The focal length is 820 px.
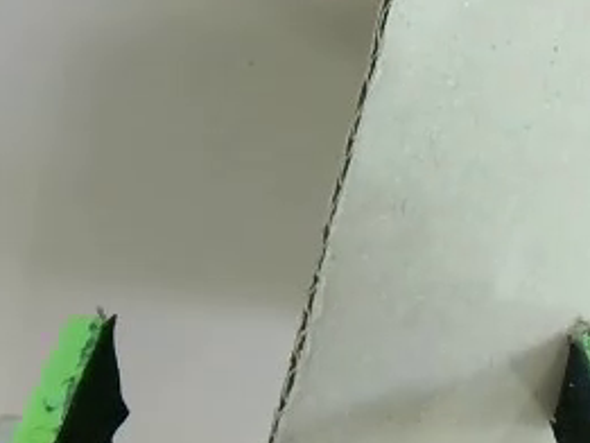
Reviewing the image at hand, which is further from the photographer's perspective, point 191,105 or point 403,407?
point 191,105

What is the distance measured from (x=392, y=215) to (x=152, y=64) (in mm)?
151

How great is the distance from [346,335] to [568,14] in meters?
0.060

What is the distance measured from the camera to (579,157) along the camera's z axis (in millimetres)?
129

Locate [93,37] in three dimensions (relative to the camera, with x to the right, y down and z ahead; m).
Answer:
(-0.063, -0.057, 0.246)

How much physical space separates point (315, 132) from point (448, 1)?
6.05 inches

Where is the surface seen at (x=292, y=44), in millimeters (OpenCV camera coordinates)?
(-1, -56, 256)

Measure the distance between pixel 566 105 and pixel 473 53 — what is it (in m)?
0.020

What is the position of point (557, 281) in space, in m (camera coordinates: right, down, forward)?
(0.045, 0.011, 0.136)

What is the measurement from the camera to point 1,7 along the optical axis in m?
0.239

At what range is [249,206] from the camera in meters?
0.270

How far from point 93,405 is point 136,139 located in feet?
0.478

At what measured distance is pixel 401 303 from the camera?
0.126 metres

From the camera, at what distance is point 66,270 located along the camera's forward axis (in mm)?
268

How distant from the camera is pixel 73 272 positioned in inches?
10.58

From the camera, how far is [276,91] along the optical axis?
10.23 inches

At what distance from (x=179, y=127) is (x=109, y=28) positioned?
0.039 m

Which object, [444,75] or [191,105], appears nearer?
[444,75]

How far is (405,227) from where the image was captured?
0.122 metres

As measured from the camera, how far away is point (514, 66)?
12.0 cm
